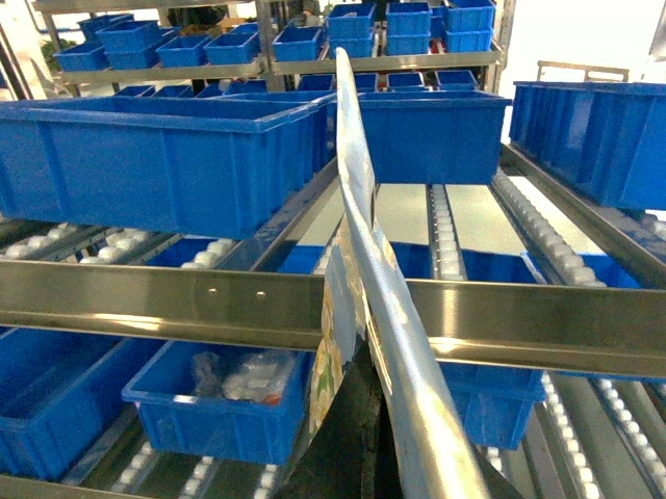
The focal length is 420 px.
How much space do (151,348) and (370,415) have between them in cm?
119.6

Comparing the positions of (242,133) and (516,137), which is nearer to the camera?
(242,133)

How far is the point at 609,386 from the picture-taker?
3.320 ft

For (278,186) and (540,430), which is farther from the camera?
(540,430)

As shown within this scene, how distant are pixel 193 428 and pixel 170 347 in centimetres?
21.7

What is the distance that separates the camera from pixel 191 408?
2.733ft

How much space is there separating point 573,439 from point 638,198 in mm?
596

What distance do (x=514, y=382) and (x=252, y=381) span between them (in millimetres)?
638

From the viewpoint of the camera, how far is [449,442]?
67 mm

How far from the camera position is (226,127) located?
1.735ft

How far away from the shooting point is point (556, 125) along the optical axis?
0.814 metres

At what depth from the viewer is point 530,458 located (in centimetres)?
89.0

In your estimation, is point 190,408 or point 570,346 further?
point 190,408

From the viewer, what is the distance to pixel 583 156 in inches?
27.39

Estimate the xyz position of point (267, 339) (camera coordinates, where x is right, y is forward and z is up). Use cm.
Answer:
(-8.5, 47.8, -9.3)

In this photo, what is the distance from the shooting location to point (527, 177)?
2.997 feet

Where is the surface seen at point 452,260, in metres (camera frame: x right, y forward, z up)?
(0.151, 0.575, -0.003)
